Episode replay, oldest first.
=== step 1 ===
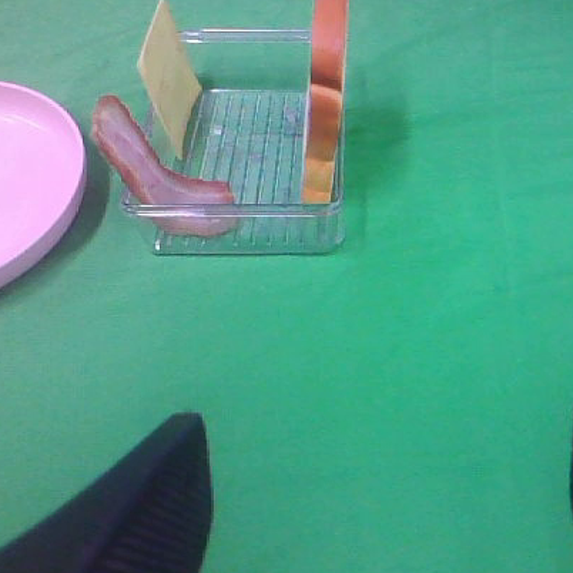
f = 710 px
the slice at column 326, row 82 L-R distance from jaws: left by 2.4cm
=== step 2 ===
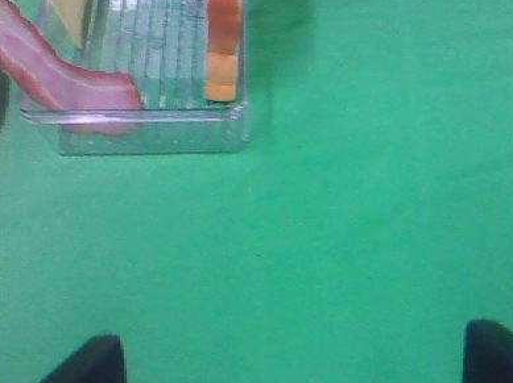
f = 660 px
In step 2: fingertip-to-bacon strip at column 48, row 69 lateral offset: left by 13.6cm
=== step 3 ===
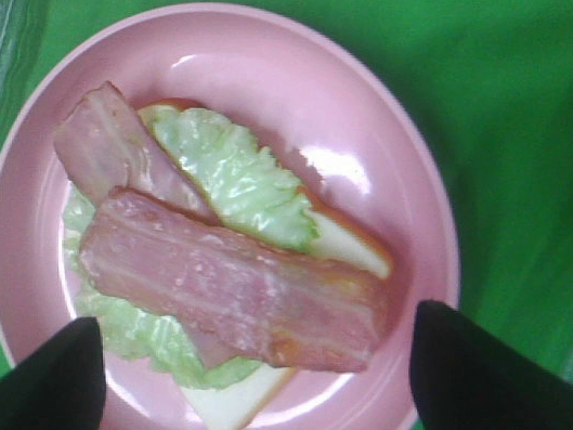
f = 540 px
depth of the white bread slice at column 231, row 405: 23.2cm
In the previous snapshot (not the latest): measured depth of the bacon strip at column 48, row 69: 39.9cm
